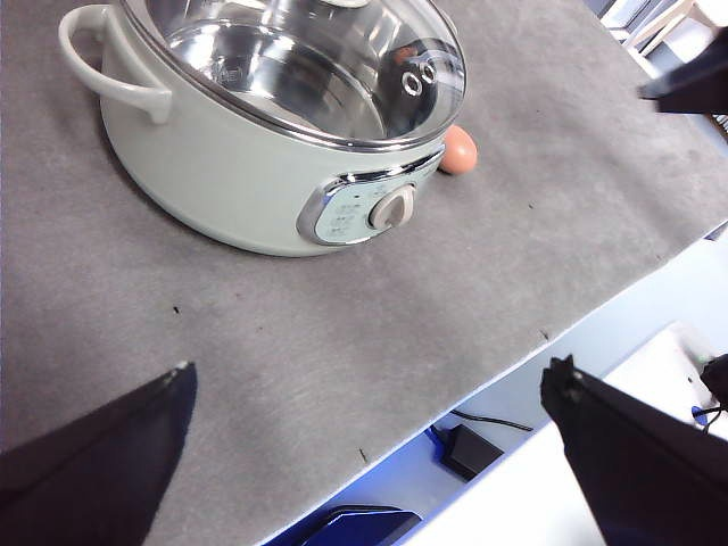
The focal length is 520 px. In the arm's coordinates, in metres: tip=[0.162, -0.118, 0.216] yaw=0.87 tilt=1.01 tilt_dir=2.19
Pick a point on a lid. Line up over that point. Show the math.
Lid: pixel (334, 73)
Where the gripper would land: (230, 521)
Gap right in the picture ~ 0.027 m
Gap up in the picture ~ 0.355 m
Picture right, in the arm's axes = (cos(yaw), sin(yaw)) = (cos(0.87), sin(0.87)) = (0.645, 0.764)
Picture up, in the arm's axes = (-sin(yaw), cos(yaw)) = (-0.764, 0.645)
Move = gap right * picture right + gap up * picture up = 0.027 * (0.645, 0.764) + 0.355 * (-0.764, 0.645) = (-0.254, 0.250) m
Goal = tip + move = (0.162, -0.118) + (-0.254, 0.250) = (-0.092, 0.132) m
Length of the move = sqrt((-0.254)**2 + 0.250**2) = 0.356 m
Lined up before the move (within 0.02 m)? 0.356 >= 0.02, so no
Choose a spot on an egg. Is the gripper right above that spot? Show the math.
Egg: pixel (461, 150)
Where the gripper would land: (230, 521)
Gap right in the picture ~ 0.175 m
Gap up in the picture ~ 0.351 m
Picture right, in the arm's axes = (cos(yaw), sin(yaw)) = (cos(0.87), sin(0.87)) = (0.645, 0.764)
Picture up, in the arm's axes = (-sin(yaw), cos(yaw)) = (-0.764, 0.645)
Move = gap right * picture right + gap up * picture up = 0.175 * (0.645, 0.764) + 0.351 * (-0.764, 0.645) = (-0.155, 0.360) m
Goal = tip + move = (0.162, -0.118) + (-0.155, 0.360) = (0.007, 0.242) m
Length of the move = sqrt((-0.155)**2 + 0.360**2) = 0.392 m
Lined up (within 0.02 m)? 0.392 >= 0.02, so no
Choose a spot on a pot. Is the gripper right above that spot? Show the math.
Pot: pixel (281, 124)
Where the gripper would land: (230, 521)
Gap right in the picture ~ -0.023 m, after correcting for the viewing angle (in raw pixels, the point is right of the landing spot)
Gap up in the picture ~ 0.172 m
Picture right, in the arm's axes = (cos(yaw), sin(yaw)) = (cos(0.87), sin(0.87)) = (0.645, 0.764)
Picture up, in the arm's axes = (-sin(yaw), cos(yaw)) = (-0.764, 0.645)
Move = gap right * picture right + gap up * picture up = -0.023 * (0.645, 0.764) + 0.172 * (-0.764, 0.645) = (-0.146, 0.093) m
Goal = tip + move = (0.162, -0.118) + (-0.146, 0.093) = (0.016, -0.025) m
Length of the move = sqrt((-0.146)**2 + 0.093**2) = 0.173 m
Lined up (within 0.02 m)? 0.173 >= 0.02, so no
